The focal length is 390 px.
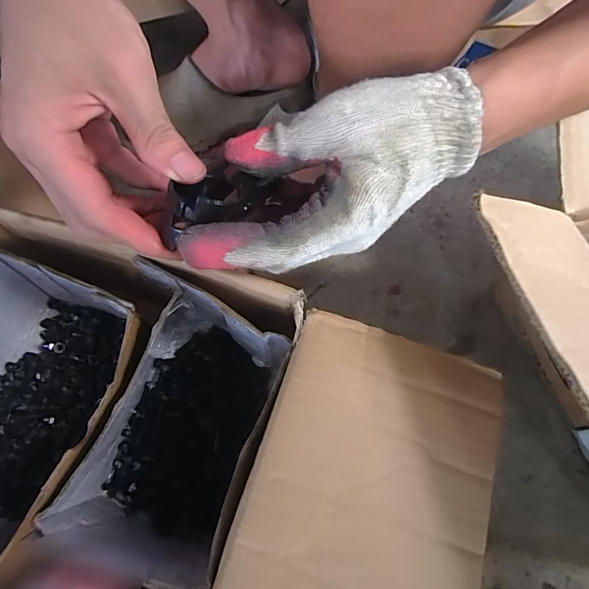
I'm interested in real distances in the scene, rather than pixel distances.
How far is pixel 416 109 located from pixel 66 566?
40.5 cm

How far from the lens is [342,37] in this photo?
0.202m

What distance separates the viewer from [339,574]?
0.219 meters

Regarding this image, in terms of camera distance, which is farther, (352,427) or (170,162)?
(352,427)

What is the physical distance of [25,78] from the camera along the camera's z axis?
0.159 meters

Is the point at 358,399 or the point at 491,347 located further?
the point at 491,347

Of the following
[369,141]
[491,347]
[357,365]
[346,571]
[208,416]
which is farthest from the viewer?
[491,347]

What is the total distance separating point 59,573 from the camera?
12.19 inches

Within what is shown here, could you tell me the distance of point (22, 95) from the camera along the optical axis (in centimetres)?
15.9

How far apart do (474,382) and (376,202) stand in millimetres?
145

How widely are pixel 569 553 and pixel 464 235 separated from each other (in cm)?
30.9

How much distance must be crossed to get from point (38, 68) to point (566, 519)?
0.485m

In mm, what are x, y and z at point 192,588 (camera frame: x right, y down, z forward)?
(-61, 176, 241)

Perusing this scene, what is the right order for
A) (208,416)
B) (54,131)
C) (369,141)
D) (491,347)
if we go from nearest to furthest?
(54,131) → (369,141) → (208,416) → (491,347)

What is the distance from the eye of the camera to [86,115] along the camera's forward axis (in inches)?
6.85

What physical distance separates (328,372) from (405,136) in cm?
14.8

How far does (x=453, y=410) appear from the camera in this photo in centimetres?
25.3

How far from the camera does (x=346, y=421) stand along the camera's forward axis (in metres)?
0.246

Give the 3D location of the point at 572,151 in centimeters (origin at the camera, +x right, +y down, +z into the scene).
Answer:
(20.7, -10.7, 29.6)

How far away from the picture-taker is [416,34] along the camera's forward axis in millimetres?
198

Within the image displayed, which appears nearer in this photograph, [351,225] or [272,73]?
[351,225]

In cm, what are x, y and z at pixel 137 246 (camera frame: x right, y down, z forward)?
(-7.9, -2.5, 19.4)

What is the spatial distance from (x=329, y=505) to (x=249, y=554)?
0.165 feet
